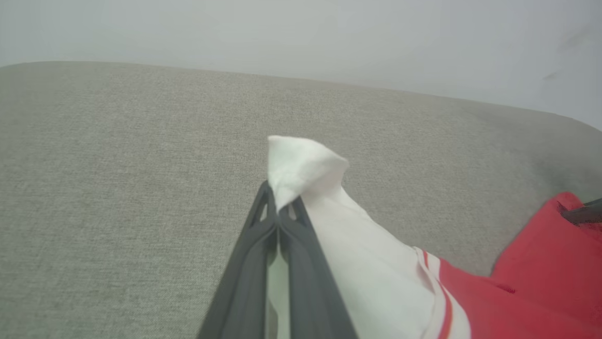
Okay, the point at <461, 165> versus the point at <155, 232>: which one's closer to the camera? the point at <155, 232>
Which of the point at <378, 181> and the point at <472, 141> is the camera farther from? the point at <472, 141>
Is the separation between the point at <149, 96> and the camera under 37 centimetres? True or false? true
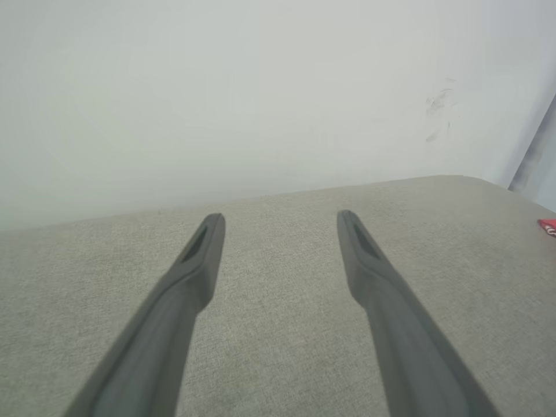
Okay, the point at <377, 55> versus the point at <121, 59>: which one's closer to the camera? the point at <121, 59>
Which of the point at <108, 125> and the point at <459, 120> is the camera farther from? the point at <459, 120>
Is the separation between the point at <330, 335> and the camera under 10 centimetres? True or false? false
